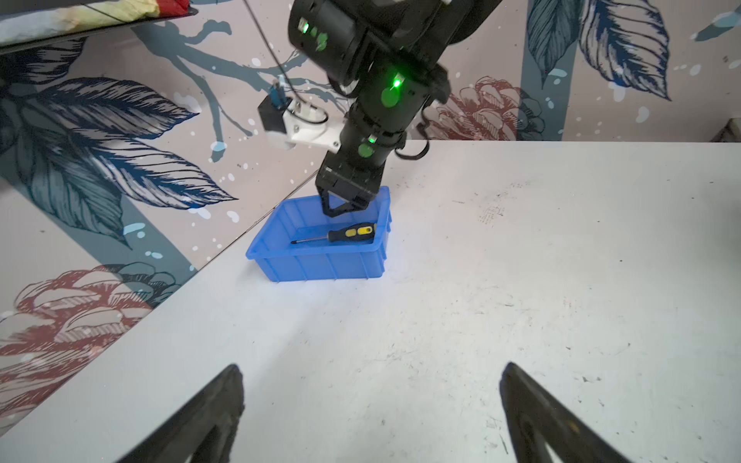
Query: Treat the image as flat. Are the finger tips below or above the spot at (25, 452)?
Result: above
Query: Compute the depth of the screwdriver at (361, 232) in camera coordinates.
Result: 14.7 in
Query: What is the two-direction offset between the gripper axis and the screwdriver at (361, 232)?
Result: 0.3 in to the left, 3.4 in down
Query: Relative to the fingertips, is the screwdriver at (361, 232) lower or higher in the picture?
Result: higher
